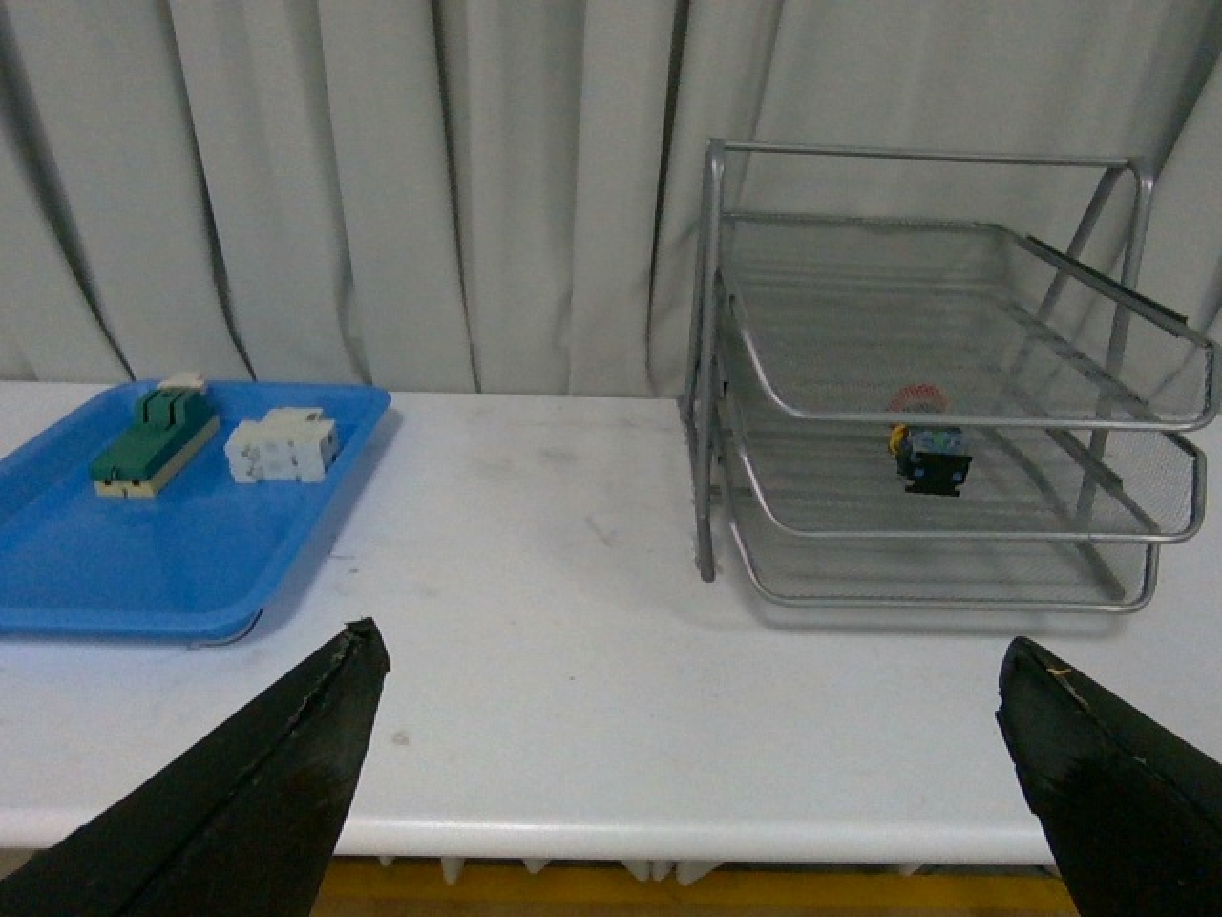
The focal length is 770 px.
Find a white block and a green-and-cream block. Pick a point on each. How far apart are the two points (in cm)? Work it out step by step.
White block: pixel (283, 449), depth ~ 58.4 cm
Green-and-cream block: pixel (155, 440), depth ~ 60.3 cm
Difference across the image ~ 11.1 cm
Depth difference = 60.3 - 58.4 = 1.9 cm
Total distance = sqrt(difference across the image**2 + depth difference**2) = sqrt(11.1**2 + 1.9**2) = 11.3 cm
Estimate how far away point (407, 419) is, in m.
0.709
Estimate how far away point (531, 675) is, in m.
0.440
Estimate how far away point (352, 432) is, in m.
0.656
